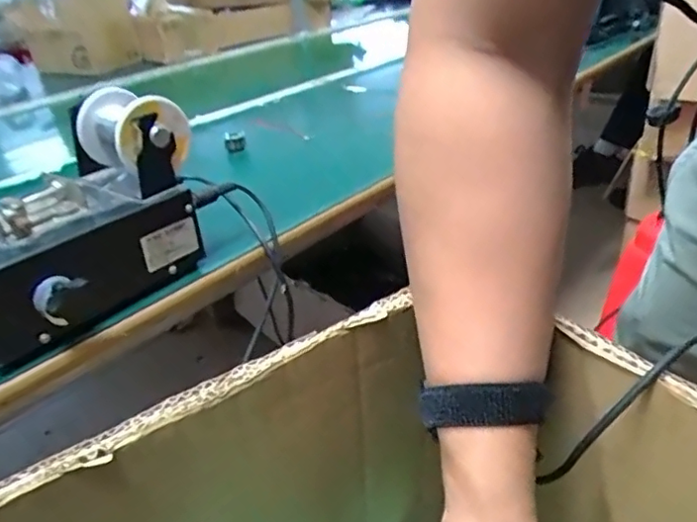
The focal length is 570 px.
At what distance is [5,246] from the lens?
38.8 cm

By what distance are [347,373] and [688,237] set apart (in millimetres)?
332

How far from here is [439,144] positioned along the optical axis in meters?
0.27

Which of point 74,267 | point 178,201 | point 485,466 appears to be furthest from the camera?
point 178,201

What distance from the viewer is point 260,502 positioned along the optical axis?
36.1 cm

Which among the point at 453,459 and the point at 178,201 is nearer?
the point at 453,459

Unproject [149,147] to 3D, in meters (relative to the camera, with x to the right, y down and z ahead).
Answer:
(-0.155, -0.088, 0.445)

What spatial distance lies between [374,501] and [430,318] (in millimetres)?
200

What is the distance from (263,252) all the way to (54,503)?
11.58 inches

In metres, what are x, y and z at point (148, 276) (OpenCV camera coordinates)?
(-0.159, 0.012, 0.452)

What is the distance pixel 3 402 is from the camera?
15.03 inches

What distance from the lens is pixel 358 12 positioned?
205.6cm

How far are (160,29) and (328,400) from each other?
1.33 meters

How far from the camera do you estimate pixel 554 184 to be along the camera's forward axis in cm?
28.8

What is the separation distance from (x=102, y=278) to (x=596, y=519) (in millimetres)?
372

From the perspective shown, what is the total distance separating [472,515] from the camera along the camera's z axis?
0.28 meters

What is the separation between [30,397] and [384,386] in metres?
0.25

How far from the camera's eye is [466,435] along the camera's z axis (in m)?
0.28

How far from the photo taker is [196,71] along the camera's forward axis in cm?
154.2

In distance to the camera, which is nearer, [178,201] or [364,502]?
[364,502]

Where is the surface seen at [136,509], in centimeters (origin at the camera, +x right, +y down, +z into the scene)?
(-11.3, 13.2, 30.3)

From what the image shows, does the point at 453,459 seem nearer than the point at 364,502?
Yes

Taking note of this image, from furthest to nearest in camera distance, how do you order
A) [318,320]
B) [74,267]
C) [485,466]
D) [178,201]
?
[318,320], [178,201], [74,267], [485,466]
